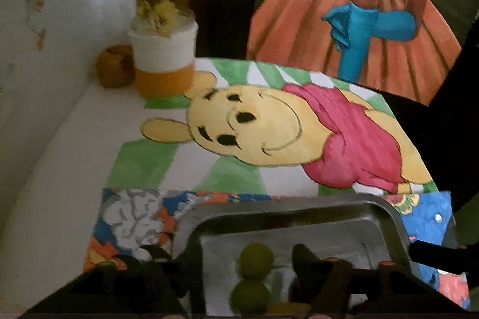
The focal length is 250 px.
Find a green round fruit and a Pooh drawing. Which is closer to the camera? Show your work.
Green round fruit: at (256, 256), depth: about 17.6 cm
Pooh drawing: at (344, 142), depth: about 28.8 cm
Depths: 17.6 < 28.8
Closer: green round fruit
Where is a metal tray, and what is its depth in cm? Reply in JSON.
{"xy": [359, 229], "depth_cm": 21.5}
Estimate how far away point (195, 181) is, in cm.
23.3
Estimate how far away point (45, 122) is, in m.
0.224
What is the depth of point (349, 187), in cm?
24.5
